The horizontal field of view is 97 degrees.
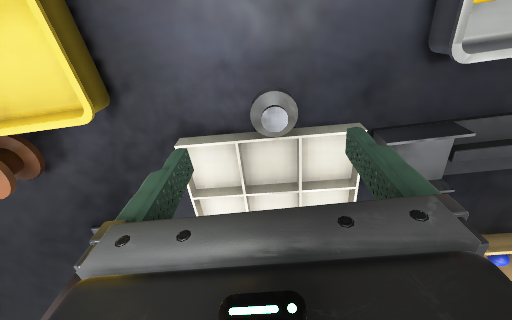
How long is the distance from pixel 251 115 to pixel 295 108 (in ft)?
0.156

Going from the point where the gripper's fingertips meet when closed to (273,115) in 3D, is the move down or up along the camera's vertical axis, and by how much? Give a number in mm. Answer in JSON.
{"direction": "up", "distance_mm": 39}

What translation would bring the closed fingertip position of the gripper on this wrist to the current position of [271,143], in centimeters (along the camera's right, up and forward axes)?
(1.2, 1.4, 12.1)

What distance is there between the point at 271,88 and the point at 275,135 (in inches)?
2.01

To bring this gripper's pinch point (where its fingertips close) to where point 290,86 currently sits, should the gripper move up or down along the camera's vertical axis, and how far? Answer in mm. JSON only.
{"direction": "up", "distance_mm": 74}

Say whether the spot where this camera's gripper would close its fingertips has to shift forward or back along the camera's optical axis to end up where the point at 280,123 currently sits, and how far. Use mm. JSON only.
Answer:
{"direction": "forward", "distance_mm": 75}

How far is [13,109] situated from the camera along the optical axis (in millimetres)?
268

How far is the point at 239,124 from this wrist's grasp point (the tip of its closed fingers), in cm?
12.1

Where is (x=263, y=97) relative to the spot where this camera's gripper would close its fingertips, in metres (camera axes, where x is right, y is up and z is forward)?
(0.001, 0.058, 0.073)

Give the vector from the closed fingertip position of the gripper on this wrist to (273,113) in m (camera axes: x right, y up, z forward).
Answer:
(0.011, 0.041, 0.069)

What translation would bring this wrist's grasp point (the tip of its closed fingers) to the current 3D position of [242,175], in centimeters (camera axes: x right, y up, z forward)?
(-2.4, -2.6, 12.3)

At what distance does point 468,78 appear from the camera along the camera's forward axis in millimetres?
244

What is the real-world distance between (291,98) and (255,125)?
4.8 centimetres

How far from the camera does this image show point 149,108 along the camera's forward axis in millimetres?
268

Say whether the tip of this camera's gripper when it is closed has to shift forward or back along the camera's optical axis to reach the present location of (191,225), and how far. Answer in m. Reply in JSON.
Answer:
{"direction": "back", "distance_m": 0.087}

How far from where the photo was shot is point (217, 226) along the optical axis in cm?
7.4

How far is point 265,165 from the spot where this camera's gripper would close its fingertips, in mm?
138

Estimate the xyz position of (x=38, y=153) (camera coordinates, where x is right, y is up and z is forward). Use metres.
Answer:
(-0.284, 0.009, 0.299)

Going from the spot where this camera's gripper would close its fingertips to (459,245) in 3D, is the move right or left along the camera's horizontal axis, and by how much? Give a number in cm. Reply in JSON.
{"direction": "right", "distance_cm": 4.4}

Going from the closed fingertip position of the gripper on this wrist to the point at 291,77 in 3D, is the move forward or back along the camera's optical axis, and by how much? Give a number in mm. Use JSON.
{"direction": "forward", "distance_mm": 83}
